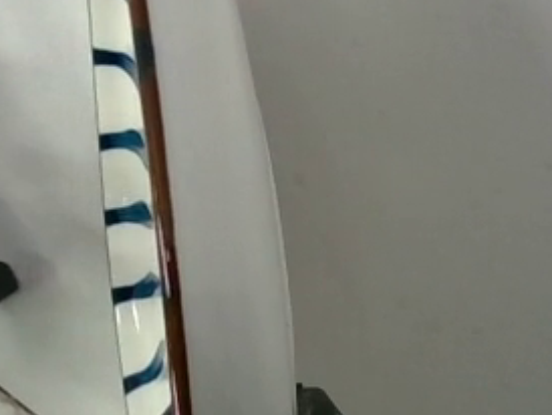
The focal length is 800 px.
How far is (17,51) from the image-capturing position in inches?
12.44

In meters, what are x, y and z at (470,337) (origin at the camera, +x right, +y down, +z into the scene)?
(0.047, 0.031, 0.190)

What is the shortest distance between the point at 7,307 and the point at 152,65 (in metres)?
0.291

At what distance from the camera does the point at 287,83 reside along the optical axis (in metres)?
0.220

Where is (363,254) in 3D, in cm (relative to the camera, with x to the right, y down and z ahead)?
(2.3, 1.3, 20.9)

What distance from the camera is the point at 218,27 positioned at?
10.4cm

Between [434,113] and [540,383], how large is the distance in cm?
6.7

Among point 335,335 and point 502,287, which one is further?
point 335,335

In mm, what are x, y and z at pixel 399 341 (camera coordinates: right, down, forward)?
(32, 35, 205)

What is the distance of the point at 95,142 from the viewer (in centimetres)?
28.7

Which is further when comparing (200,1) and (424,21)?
(424,21)

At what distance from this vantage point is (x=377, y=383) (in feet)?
0.694

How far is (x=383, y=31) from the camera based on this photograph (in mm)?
196

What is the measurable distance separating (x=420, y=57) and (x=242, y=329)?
112 millimetres

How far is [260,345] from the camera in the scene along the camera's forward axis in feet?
0.321

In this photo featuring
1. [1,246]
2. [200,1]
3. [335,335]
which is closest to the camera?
[200,1]

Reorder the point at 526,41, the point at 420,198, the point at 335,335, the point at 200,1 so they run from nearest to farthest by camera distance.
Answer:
the point at 200,1 → the point at 526,41 → the point at 420,198 → the point at 335,335

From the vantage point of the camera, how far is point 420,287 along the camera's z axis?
0.198 metres

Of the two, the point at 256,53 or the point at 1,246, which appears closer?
the point at 256,53

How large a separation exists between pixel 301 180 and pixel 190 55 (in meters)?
0.123

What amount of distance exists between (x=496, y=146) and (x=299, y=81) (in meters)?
0.060

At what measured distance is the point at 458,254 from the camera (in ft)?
0.620

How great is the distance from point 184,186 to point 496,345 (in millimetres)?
115
